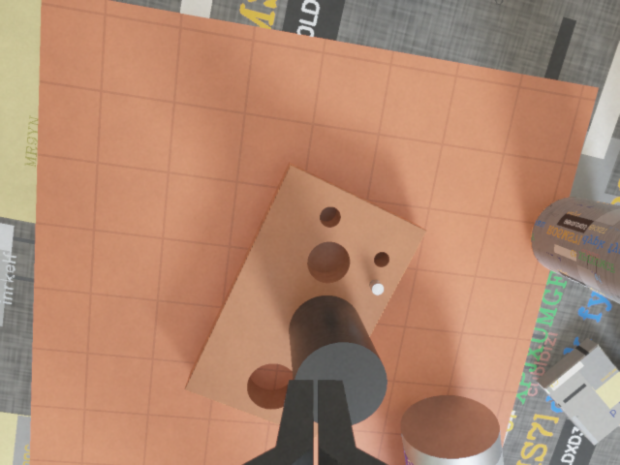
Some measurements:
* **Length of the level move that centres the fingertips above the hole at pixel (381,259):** 5.6 cm
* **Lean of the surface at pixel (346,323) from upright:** 0 degrees
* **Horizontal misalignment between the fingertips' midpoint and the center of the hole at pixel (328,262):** 2.3 cm
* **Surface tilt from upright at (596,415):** 90 degrees
